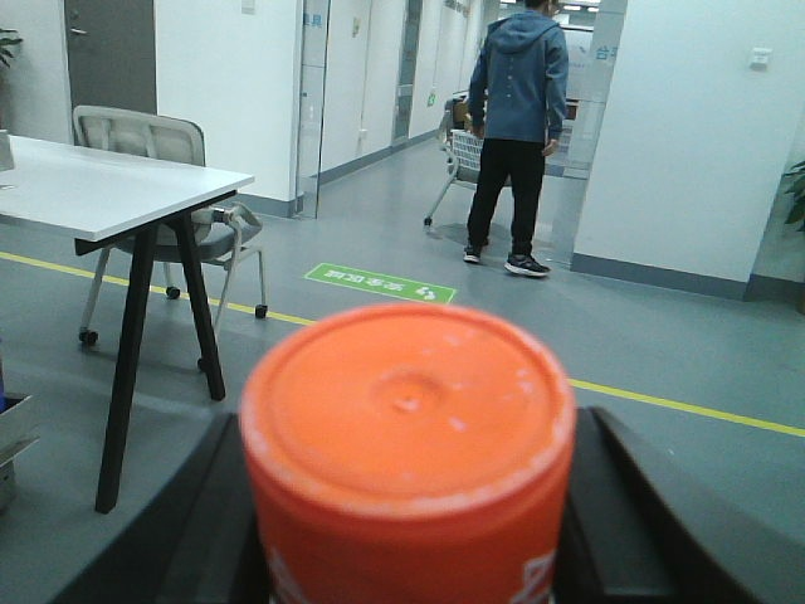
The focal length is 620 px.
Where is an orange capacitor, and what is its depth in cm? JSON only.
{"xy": [410, 442], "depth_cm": 7.6}
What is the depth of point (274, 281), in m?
3.062
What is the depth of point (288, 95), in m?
3.959
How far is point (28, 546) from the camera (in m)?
1.398
